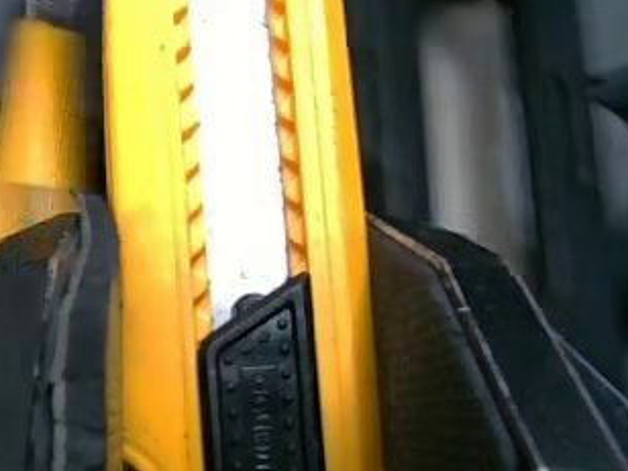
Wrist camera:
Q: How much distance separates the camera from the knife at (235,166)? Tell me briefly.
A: From the lens, the knife at (235,166) is about 9.9 cm away.
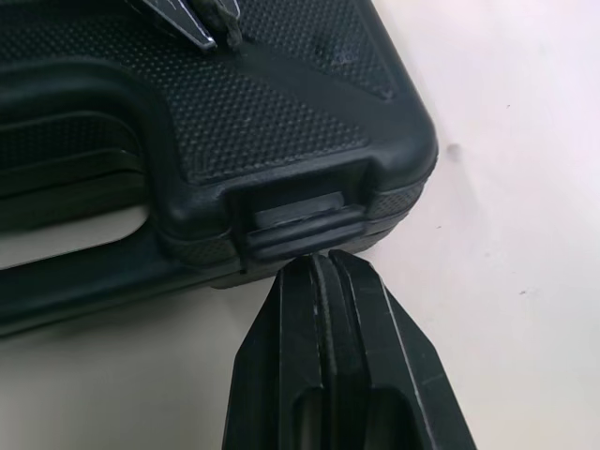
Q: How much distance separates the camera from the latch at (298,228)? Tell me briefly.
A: From the lens, the latch at (298,228) is about 9.2 cm away.
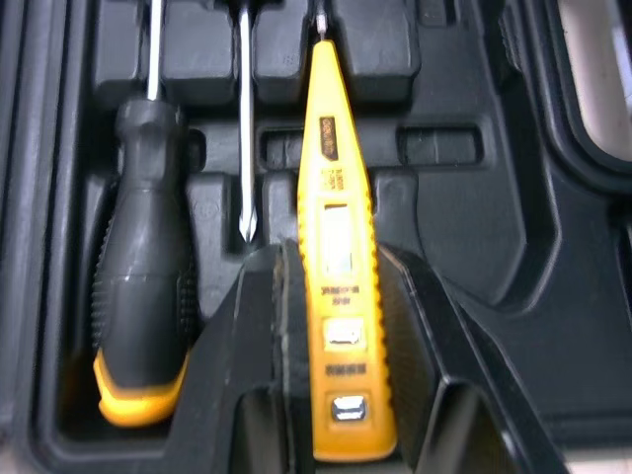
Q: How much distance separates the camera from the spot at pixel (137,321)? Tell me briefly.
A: From the lens, the spot at pixel (137,321) is about 9.1 cm away.
